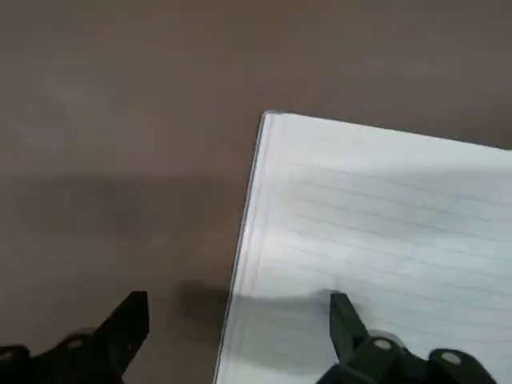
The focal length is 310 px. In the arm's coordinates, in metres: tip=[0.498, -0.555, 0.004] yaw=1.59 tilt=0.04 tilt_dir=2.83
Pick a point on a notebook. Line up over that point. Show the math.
Notebook: pixel (392, 219)
Where the gripper would land: (241, 294)
Offset right in the image ≈ 0.075 m
Offset up in the image ≈ 0.040 m
Image right, in the arm's axes = (cos(yaw), sin(yaw)) = (cos(1.59), sin(1.59)) = (-0.019, 1.000)
Image up, in the arm's axes = (-sin(yaw), cos(yaw)) = (-1.000, -0.019)
Move = offset right × image right + offset up × image up = 0.075 × (-0.019, 1.000) + 0.040 × (-1.000, -0.019) = (-0.041, 0.074) m
New position = tip + move = (0.498, -0.555) + (-0.041, 0.074) = (0.457, -0.481) m
Length of the move = √((-0.041)² + 0.074²) = 0.085 m
Already lined up (within 0.02 m)? 0.085 ≥ 0.02, so no
